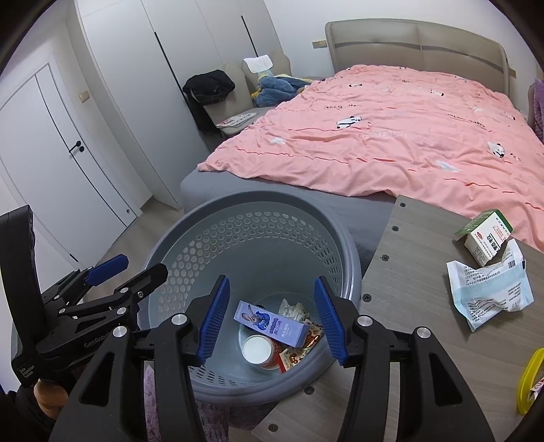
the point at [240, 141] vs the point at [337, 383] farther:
The point at [240, 141]
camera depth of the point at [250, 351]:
0.306 meters
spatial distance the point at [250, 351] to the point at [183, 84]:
1.752 meters
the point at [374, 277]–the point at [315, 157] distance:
0.442 meters
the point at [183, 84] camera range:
1.241 meters
